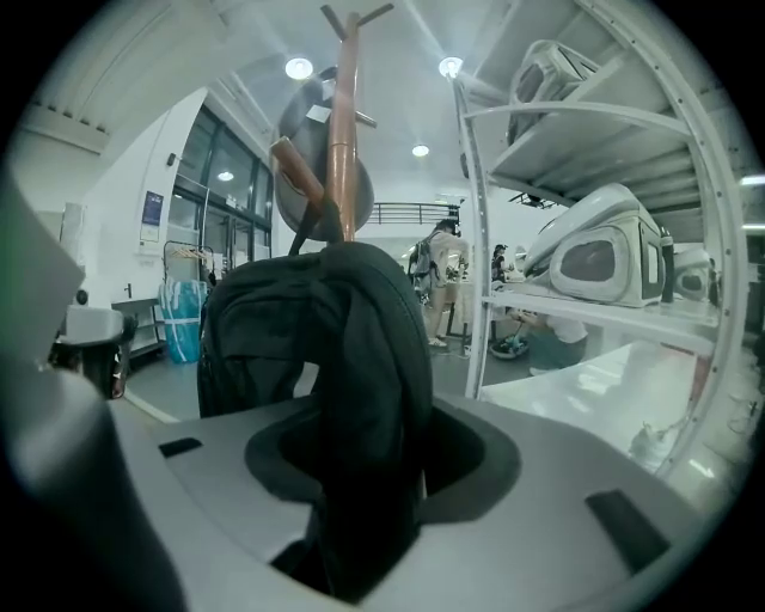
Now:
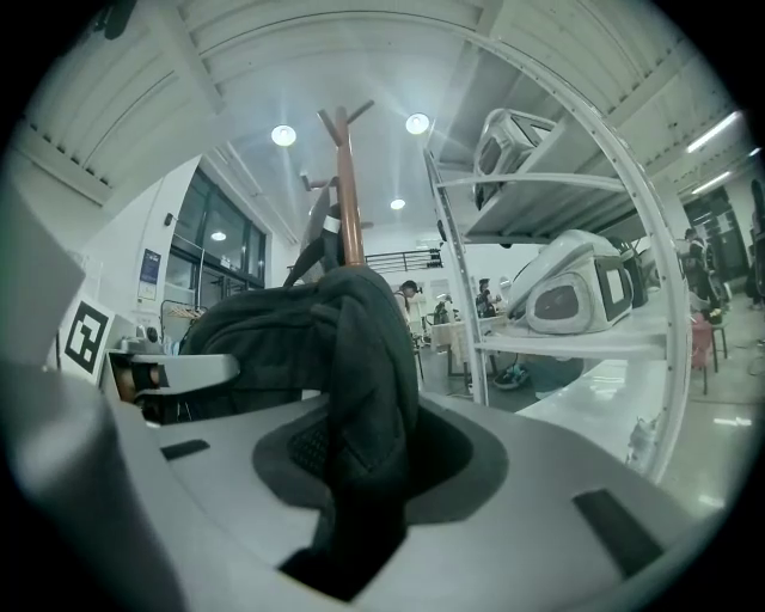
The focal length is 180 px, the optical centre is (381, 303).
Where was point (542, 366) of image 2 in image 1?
[543, 342]
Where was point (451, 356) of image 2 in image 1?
[452, 315]
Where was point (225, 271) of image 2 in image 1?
[230, 211]
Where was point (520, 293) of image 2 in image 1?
[545, 246]
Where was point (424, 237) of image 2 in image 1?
[445, 191]
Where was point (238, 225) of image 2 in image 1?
[246, 163]
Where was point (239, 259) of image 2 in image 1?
[246, 199]
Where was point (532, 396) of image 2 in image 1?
[526, 370]
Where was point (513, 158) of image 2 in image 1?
[557, 88]
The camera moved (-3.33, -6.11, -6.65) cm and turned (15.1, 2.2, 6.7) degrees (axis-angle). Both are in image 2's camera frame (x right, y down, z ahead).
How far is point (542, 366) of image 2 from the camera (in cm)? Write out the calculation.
Match in image 1: (543, 342)
Lens distortion: too large to triangulate
Depth by eye: about 118.4 cm
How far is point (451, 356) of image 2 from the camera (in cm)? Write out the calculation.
Match in image 1: (452, 315)
Lens distortion: small
With the camera's turn undone = (452, 315) rotated by (-15.1, -2.2, -6.7) degrees = (451, 355)
Disparity in y = 355 - 356 = -1 px, too small to triangulate
Depth by eye: about 225.8 cm
